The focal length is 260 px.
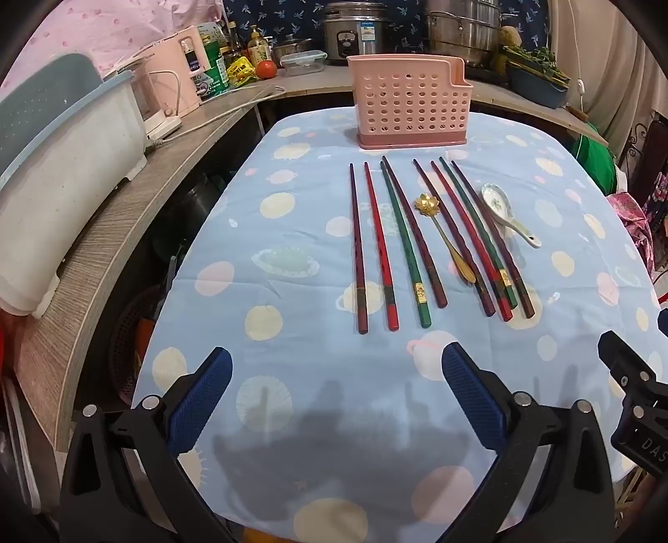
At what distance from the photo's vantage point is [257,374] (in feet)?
0.63

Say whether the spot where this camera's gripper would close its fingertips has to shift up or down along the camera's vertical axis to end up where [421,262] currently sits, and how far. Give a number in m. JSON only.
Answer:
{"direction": "up", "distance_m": 0.042}

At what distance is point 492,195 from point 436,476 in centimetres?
30.5

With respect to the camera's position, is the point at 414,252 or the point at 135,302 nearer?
the point at 414,252

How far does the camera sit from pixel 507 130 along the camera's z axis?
15.55 inches

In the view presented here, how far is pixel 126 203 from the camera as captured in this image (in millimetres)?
270

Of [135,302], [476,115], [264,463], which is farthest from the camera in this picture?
[135,302]

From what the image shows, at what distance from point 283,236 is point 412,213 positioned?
5.67 inches

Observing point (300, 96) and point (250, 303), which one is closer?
point (250, 303)

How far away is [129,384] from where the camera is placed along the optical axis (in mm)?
347

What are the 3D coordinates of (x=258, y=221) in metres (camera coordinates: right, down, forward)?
(-0.092, -0.060, 0.296)

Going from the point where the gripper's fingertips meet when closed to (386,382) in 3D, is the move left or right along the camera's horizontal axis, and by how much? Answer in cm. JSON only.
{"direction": "right", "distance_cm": 3.9}

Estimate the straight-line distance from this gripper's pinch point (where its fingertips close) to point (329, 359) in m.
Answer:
0.07

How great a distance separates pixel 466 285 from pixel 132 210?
0.40 meters

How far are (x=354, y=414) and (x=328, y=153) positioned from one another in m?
0.35

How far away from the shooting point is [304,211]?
0.968ft

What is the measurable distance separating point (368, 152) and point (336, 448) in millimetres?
373

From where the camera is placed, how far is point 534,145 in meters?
0.36

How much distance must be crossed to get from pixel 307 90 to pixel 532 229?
1.922 feet

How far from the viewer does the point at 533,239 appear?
196 mm

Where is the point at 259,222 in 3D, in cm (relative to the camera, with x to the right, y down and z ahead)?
(-9.0, -5.7, 29.4)

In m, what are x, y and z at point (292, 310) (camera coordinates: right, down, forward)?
(-0.038, 0.034, 0.222)

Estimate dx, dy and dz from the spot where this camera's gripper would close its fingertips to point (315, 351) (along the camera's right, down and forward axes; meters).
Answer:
(-0.015, 0.030, 0.067)

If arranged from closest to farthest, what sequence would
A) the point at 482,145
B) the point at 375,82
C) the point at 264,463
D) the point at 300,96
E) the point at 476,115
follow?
the point at 264,463, the point at 375,82, the point at 482,145, the point at 476,115, the point at 300,96

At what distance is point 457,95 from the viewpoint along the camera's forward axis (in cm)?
28.8

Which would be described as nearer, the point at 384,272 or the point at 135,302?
the point at 384,272

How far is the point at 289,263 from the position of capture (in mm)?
253
